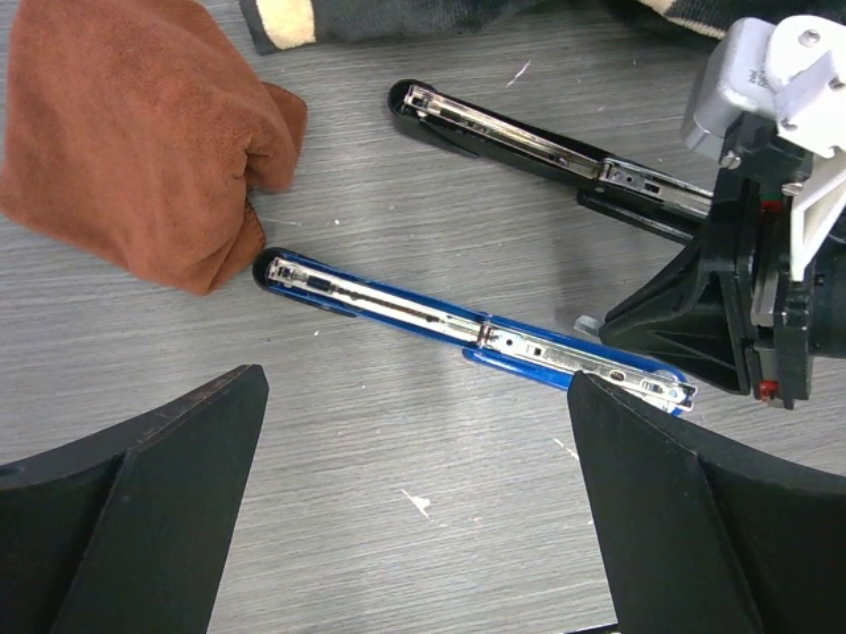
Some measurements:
Query: If the gripper moves 27 centimeters in the direction it points, is it still short of the brown cloth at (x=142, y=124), or not? Reply YES or NO.
Result: NO
Query: State the lateral offset of the brown cloth with respect to the gripper tips. Report lengths in cm.
Result: The left-right offset of the brown cloth with respect to the end effector is 13.5 centimeters to the left.
